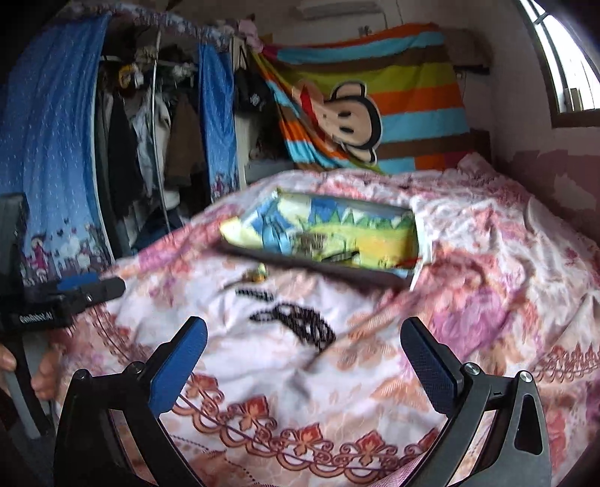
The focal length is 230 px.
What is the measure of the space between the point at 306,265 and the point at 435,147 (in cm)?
162.0

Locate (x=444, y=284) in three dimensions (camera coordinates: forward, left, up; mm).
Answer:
(278, -202, -44)

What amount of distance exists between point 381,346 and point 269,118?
5.594 ft

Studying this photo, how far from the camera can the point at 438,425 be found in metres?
0.123

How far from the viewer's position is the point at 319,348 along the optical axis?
240 millimetres

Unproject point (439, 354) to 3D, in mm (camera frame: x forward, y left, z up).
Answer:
(70, -52, -39)

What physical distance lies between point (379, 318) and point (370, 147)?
1.585 meters

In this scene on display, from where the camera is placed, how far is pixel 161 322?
265mm

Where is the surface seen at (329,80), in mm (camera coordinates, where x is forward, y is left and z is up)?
(1350, -207, 1275)

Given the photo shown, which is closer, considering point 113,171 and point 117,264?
point 117,264

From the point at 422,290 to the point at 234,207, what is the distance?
0.528 m

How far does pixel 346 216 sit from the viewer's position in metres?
0.520

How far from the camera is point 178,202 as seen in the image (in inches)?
46.19

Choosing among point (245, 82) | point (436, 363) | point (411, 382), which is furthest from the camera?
point (245, 82)

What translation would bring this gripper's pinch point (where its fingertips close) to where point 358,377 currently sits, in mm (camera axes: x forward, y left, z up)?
(45, -48, -71)

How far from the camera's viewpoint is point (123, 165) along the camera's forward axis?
28.22 inches

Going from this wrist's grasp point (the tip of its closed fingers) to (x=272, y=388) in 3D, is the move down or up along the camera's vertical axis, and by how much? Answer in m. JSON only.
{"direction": "down", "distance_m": 0.073}

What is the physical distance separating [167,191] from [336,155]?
1104 mm

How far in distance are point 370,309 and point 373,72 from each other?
1.772 m

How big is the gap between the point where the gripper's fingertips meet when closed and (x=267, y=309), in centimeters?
18.7

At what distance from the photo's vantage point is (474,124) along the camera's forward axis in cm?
122.6

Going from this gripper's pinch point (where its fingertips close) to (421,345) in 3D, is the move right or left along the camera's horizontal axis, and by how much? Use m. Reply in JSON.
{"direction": "right", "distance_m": 0.050}

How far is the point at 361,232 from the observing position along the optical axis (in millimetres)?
469

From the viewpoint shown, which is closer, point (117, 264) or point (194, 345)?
point (194, 345)

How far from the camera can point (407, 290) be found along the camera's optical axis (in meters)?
0.324

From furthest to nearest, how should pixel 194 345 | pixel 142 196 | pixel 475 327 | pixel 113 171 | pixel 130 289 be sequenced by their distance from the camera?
1. pixel 142 196
2. pixel 113 171
3. pixel 130 289
4. pixel 475 327
5. pixel 194 345

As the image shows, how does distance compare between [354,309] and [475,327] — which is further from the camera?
[354,309]
